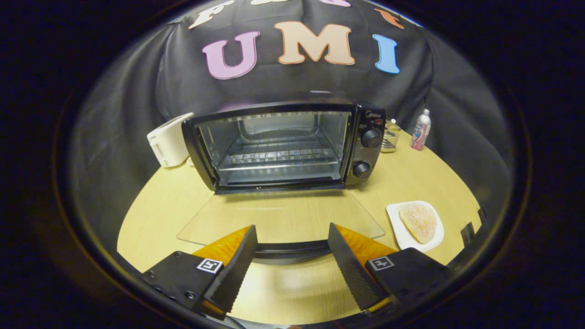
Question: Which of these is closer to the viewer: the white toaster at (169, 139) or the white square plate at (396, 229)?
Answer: the white square plate

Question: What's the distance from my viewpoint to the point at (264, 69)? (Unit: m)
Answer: 0.505 m

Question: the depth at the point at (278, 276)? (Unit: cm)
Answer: 17.4 cm

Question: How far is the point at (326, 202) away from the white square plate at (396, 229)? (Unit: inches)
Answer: 6.3 in

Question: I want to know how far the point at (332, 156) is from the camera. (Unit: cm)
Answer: 32.2 cm

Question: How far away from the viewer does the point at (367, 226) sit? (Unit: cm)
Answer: 24.0 cm

